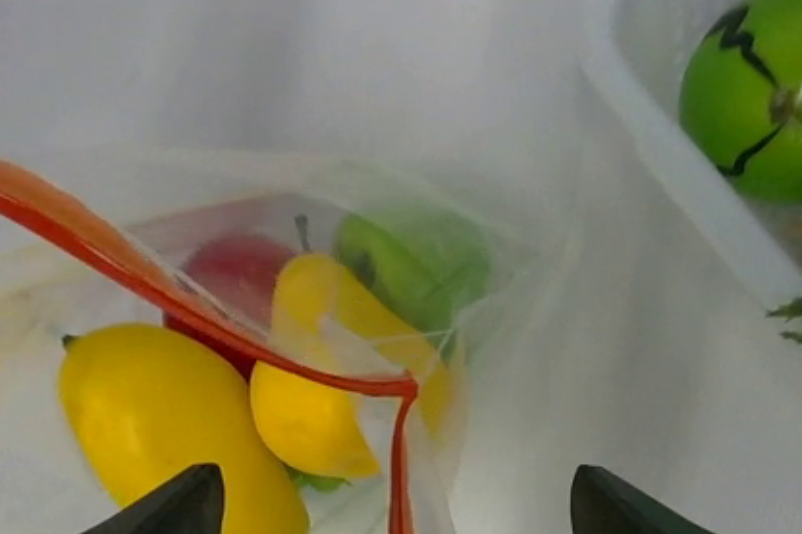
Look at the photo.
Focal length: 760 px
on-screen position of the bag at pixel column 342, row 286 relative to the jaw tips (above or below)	Above
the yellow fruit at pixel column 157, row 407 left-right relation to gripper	Left
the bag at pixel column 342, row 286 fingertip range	15.8 cm
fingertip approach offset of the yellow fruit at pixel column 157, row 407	9.3 cm
